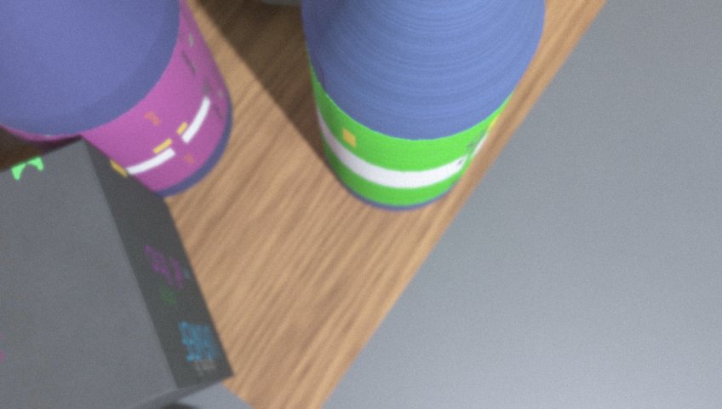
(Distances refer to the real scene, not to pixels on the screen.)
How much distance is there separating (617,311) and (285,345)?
12.1 centimetres

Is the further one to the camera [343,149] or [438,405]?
[438,405]

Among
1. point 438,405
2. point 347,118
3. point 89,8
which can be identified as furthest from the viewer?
point 438,405

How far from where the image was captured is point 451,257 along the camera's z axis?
1.000 feet

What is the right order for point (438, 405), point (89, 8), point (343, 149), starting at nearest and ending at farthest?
point (89, 8), point (343, 149), point (438, 405)

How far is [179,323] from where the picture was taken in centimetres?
23.5

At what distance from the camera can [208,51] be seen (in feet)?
0.871

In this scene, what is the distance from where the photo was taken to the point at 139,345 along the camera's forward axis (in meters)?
0.201

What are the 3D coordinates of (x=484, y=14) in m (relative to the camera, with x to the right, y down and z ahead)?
(0.024, -0.037, 0.161)

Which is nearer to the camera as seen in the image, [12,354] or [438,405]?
[12,354]

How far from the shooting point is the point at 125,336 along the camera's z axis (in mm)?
202

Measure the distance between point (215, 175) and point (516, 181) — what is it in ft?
0.368

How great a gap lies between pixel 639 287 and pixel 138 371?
0.614 ft

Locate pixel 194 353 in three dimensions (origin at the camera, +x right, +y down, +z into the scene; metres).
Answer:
(-0.048, 0.043, 0.239)

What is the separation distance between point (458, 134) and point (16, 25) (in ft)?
0.338

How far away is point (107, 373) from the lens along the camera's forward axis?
0.200 metres

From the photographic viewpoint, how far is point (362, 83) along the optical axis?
180mm

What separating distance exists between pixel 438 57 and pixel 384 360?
0.157m

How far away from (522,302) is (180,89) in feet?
0.479

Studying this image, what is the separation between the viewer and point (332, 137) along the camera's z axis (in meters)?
0.243

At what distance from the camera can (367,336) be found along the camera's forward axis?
29.8 cm

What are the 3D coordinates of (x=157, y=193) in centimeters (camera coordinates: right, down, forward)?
(-7.3, -0.4, 29.7)
